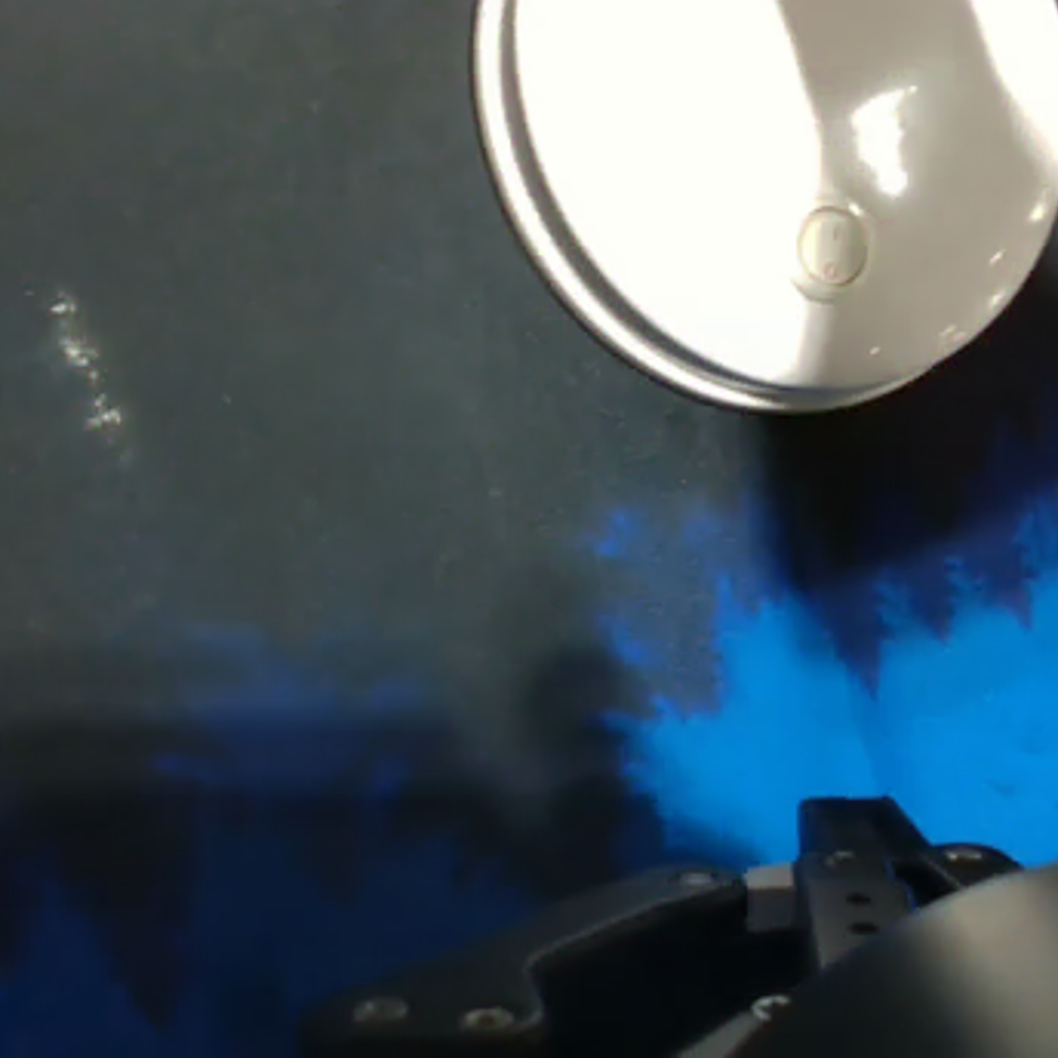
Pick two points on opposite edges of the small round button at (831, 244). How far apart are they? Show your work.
Actual size ≈ 1.8 cm
Edge pixels: (831, 207), (831, 290)
Apparent size = 290 − 207 = 83 px
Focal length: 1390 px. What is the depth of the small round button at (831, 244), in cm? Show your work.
Depth = focal length × actual size / apparent size = 1390 × 1.8 / 83 = 30.1 cm
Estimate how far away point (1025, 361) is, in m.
0.353
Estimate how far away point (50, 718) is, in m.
0.262
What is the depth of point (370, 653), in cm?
28.6
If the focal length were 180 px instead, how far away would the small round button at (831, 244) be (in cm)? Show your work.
Depth = focal length × actual size / apparent size = 180 × 1.8 / 83 = 3.9 cm
